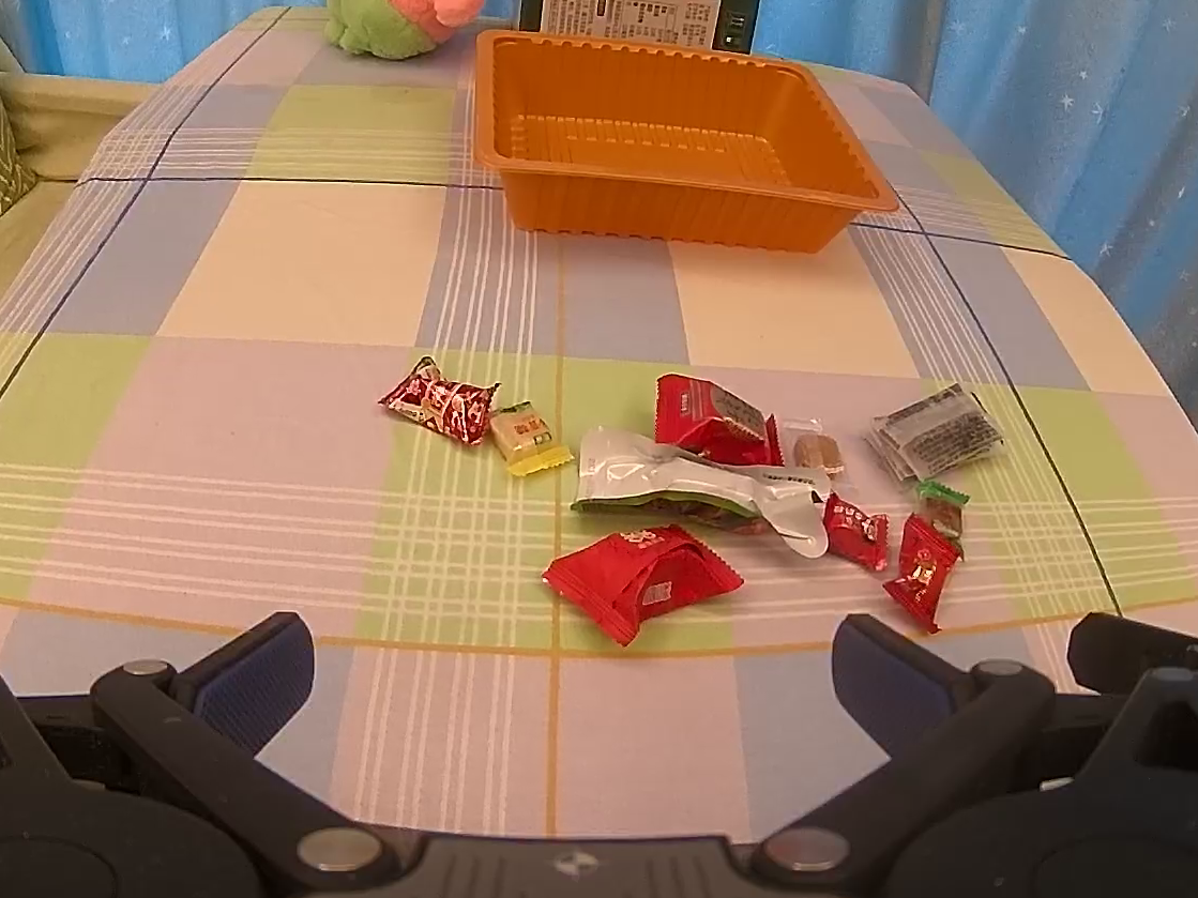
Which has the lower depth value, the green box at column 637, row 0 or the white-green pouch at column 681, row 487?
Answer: white-green pouch
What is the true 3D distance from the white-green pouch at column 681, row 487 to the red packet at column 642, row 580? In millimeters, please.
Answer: 53
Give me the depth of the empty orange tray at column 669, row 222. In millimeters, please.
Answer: 494
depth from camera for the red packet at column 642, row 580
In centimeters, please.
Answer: 29.4
